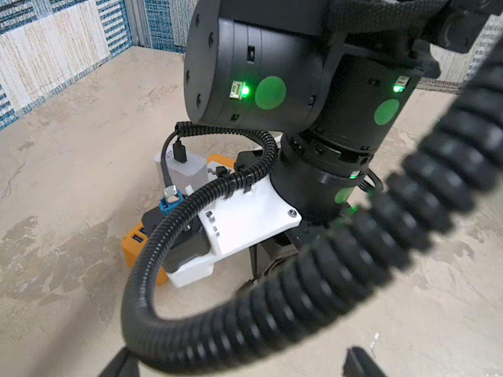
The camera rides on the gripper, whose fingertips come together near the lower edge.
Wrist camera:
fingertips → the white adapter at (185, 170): 9 in.
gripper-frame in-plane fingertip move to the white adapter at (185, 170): 2 in to the left; 2 in down.
